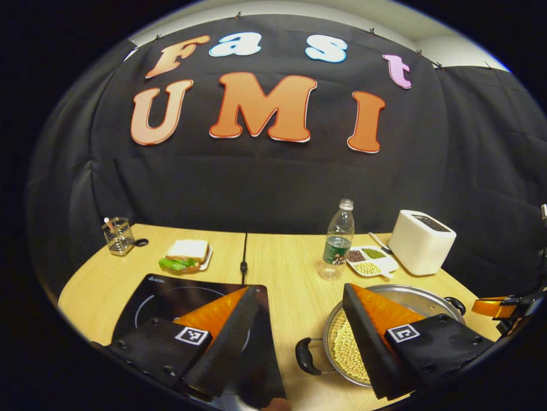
Order the spot at pixel (211,80) and the spot at pixel (194,257) by distance to the camera: which is closest?
Answer: The spot at pixel (194,257) is closer.
How far does the white appliance near (422,240) lie from the point of view of this shot, in m?
Answer: Estimated at 0.371 meters.
Calculate the distance from the cooktop near (162,291) to the pot near (420,297). (Unit: m)
Answer: About 0.525 meters.
Please estimate how far the white appliance near (422,240) lies from the sandwich near (186,254). (Unit: m)
Answer: They're about 0.648 meters apart.
What's the distance from my viewpoint to the cooktop near (162,291), in m?
Answer: I'd estimate 0.276 meters.
checking depth order, the spot at pixel (355,233) or the pot near (420,297) nearer the camera?
Answer: Pretty sure it's the pot near (420,297).
What margin of depth does the spot at pixel (335,137) have over the sandwich near (186,254), in m?
Answer: The spot at pixel (335,137) is farther by 0.221 meters.
How far does the spot at pixel (298,161) lie from the point of view of this shot, in m?
Answer: Approximately 0.682 meters.
